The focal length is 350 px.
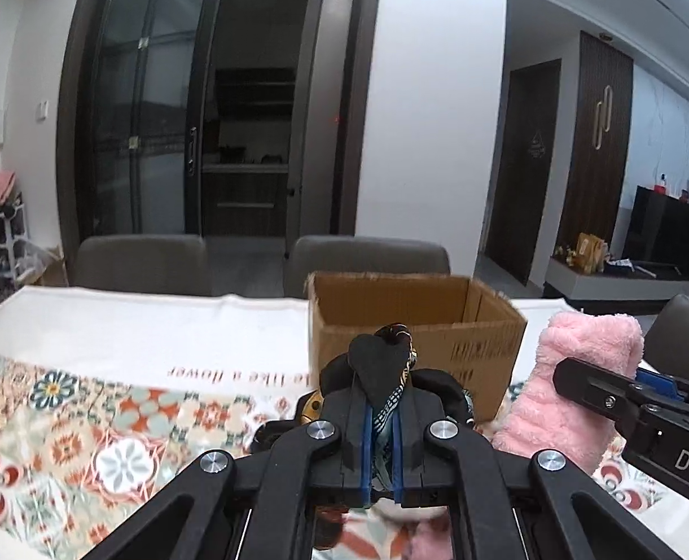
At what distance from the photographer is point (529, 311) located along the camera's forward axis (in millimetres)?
723

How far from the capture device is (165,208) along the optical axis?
152.3 centimetres

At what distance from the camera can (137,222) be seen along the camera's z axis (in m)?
1.523

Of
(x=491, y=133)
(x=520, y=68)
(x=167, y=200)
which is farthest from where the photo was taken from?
(x=520, y=68)

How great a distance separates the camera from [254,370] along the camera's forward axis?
0.494m

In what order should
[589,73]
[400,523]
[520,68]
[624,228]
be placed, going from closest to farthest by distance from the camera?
[400,523], [589,73], [624,228], [520,68]

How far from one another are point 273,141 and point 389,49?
241.6 centimetres

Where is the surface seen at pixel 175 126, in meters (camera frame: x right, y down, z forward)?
(-0.804, -0.698, 1.365)

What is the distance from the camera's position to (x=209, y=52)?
123.7cm

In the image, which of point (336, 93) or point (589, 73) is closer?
point (336, 93)

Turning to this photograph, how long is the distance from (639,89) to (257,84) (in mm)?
3684

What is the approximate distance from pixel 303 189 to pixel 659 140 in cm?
324.4

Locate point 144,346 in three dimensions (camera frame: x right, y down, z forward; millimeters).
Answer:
(-342, 112, 512)

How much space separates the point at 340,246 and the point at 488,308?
409 millimetres

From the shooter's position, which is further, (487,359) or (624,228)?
(624,228)

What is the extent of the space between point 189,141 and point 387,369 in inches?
63.01

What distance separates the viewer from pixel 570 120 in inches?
82.51

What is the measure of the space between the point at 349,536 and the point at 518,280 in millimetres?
3183

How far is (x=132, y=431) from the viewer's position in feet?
1.129

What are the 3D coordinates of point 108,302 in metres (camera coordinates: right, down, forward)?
(-0.518, 0.050, 0.631)

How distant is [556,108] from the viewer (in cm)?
227.7

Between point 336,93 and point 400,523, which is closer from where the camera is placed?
point 400,523

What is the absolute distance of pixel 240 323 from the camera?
61.4 centimetres
